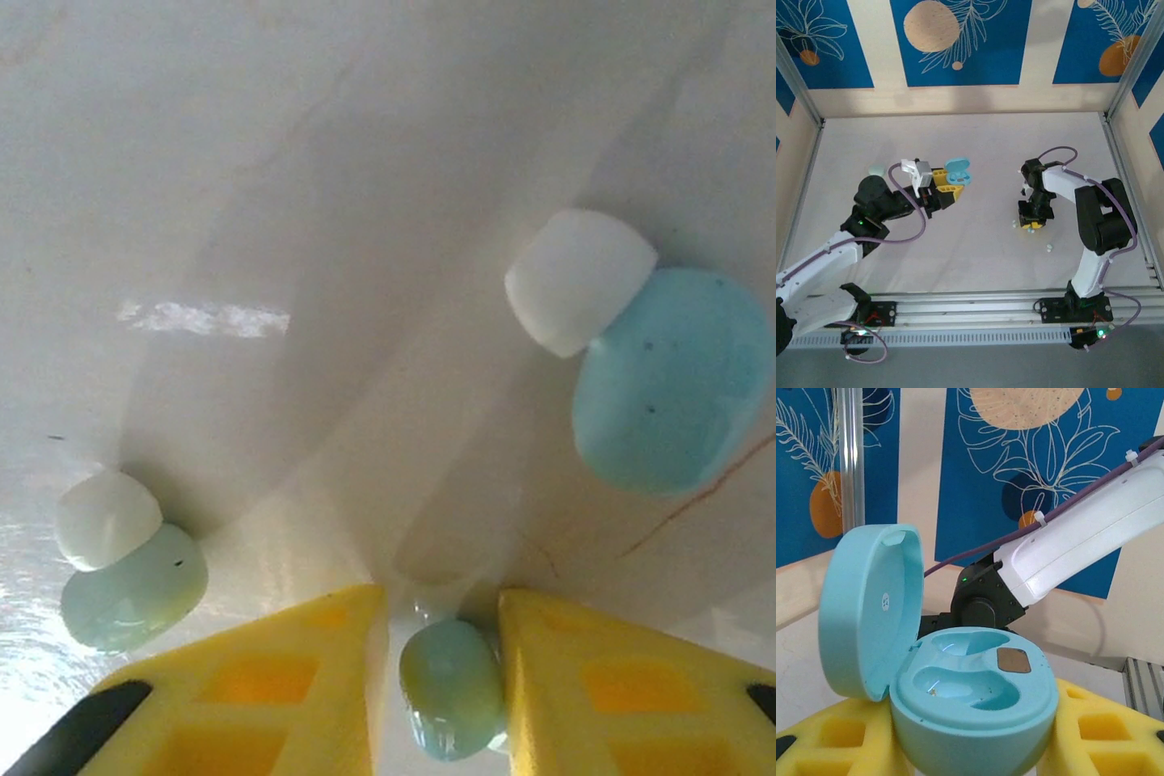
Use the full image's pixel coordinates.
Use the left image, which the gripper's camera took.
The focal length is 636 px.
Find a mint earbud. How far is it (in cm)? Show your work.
Position in the image: (452, 688)
Edges: (406, 702), (501, 676)
Size in pixels = sqrt((501 - 406)^2 + (702 - 676)^2) = 98 px
Real size: about 1.3 cm
Distance from the camera = focal length * real size / size in pixels = 636 * 1.3 / 98 = 8.4 cm
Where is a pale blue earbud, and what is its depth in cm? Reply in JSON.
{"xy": [675, 373], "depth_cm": 5.0}
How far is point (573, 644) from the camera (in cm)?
7.2
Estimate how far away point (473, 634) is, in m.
0.087
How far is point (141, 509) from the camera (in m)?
0.080
